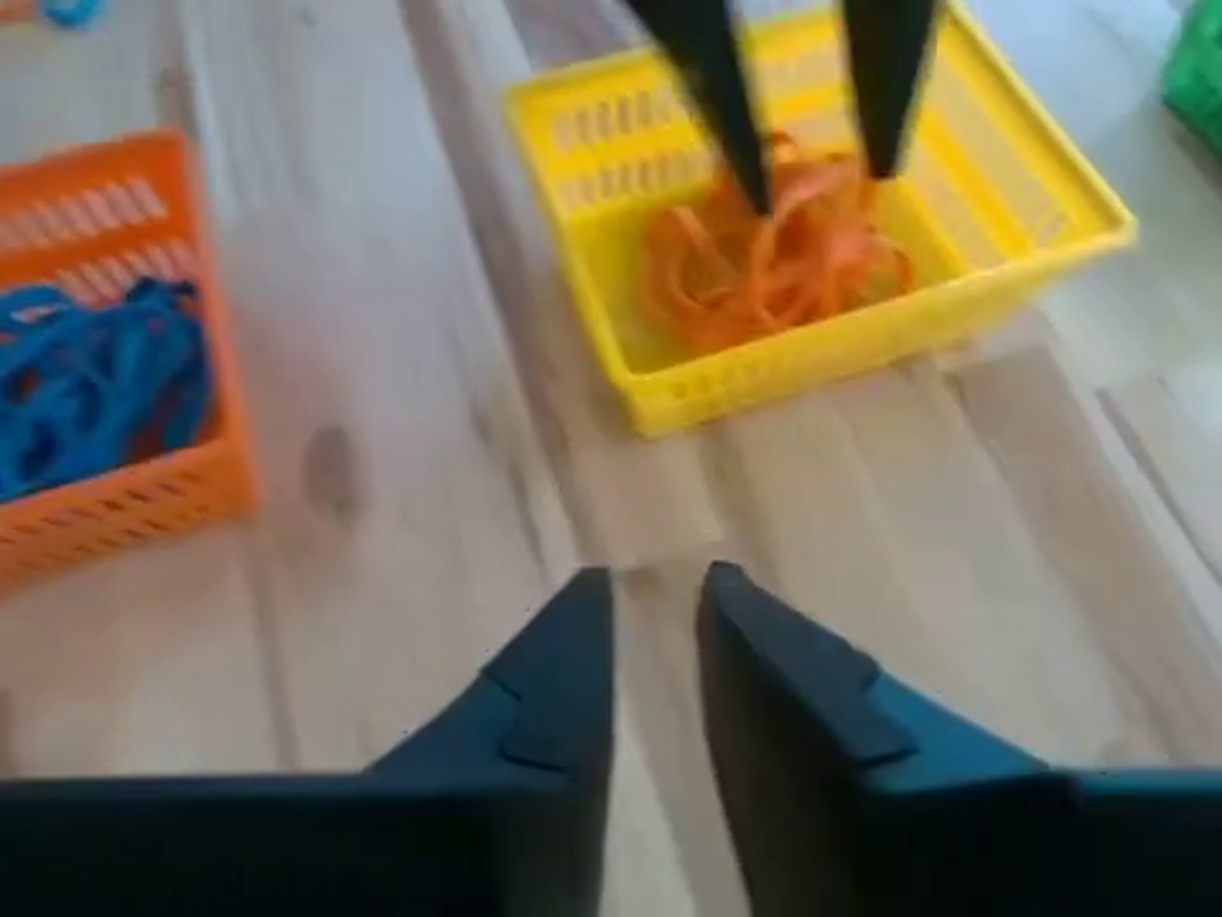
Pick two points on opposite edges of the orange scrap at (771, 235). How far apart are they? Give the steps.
Physical size ≈ 7.6 cm
Edge pixels: (644, 278), (871, 202)
Size in pixels = √((871 − 644)² + (278 − 202)²) = 239 px
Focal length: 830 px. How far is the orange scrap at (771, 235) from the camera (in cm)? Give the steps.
Depth = focal length × physical size / size in pixels = 830 × 7.6 / 239 = 26.4 cm
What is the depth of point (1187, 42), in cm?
30.0
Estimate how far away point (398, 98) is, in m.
0.324
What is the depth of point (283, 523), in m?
0.249
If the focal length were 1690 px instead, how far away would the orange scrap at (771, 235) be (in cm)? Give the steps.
Depth = focal length × physical size / size in pixels = 1690 × 7.6 / 239 = 53.7 cm
